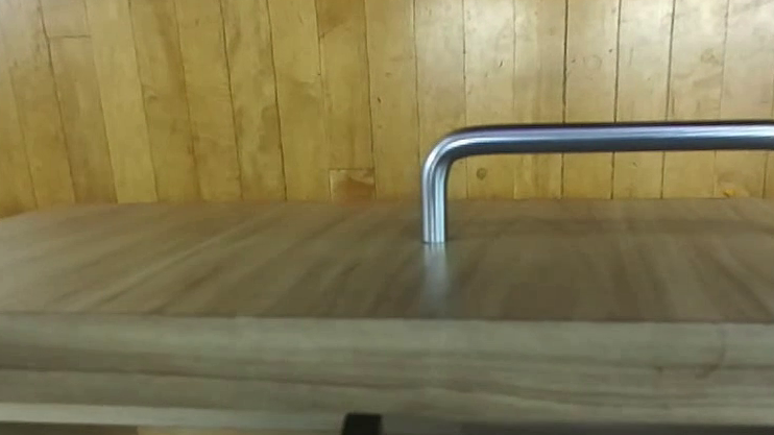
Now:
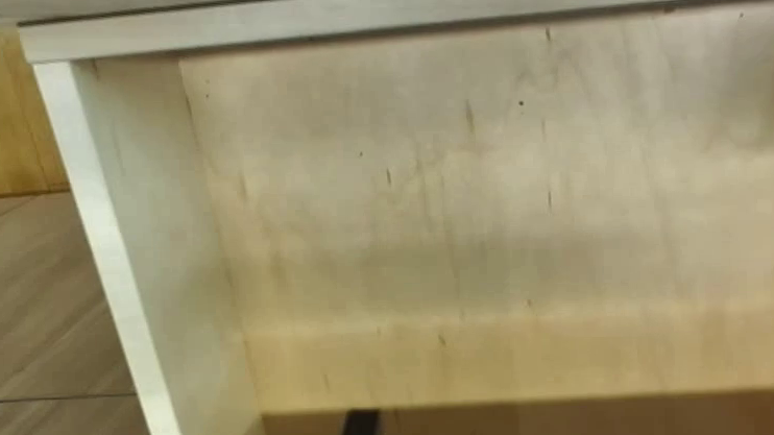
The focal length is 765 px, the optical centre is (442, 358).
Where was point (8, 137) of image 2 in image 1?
[5, 165]
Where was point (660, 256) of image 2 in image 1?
hidden
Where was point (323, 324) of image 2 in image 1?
hidden
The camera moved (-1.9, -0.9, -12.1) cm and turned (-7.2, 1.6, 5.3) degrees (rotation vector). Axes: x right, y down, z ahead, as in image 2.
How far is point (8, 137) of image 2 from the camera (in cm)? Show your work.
Same point in image 1: (5, 165)
Lens distortion: small
Corrected for the turn = (5, 165) rotated by (7.2, -1.6, -5.3) degrees = (-63, 100)
Shift in x = -63 − 8 = -71 px
Pixels from centre = -63 − 442 = -505 px
Depth = (focal length × move right − pixels from centre × move ahead) / shift = (765 × (-1.9) − (-505) × (-12.1)) / (-71) = (-1453.5 − 6110.5) / (-71) = -7564 / (-71) = 106.5 cm
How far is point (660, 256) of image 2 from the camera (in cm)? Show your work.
Same point in image 1: hidden, so can't triangulate
Depth by eye ≈ 35.7 cm
